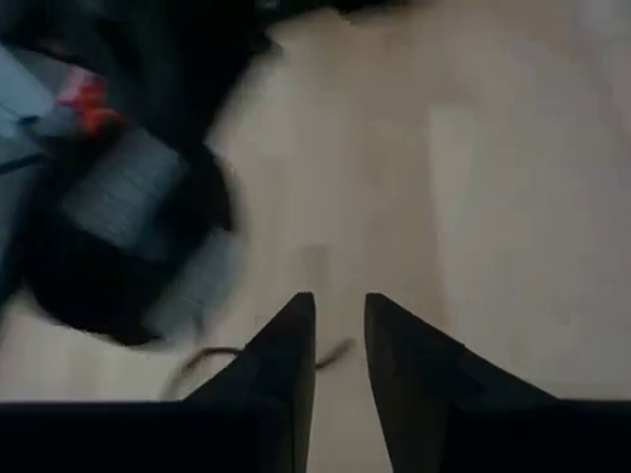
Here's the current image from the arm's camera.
> What's the distance to point 142,210 from the camera position?
A) 235 mm
B) 129 mm
C) 775 mm
D) 427 mm
B)
> I need to know: is point 324,418 over 200 mm from the camera?
A) No
B) Yes
B)
> Which one is closer to the lens, point 155,260 or point 609,99, in this image?
A) point 155,260
B) point 609,99
A)
> what is distance of point 241,112 to the camera
A) 1446 mm
B) 463 mm
C) 818 mm
D) 2556 mm
B)
> Depth reading at point 548,242?
A) 40 mm
B) 148 mm
C) 287 mm
D) 77 mm
C)
> Camera distance of point 134,372?
A) 364 mm
B) 204 mm
A)
> What is the direct line distance between point 155,260 and point 134,372?
A) 2409 mm
B) 286 mm
C) 1184 mm
D) 582 mm
B)
> If I drew a straight line from point 241,112 to point 548,242, how long would it be?
A) 693 mm
B) 326 mm
B)
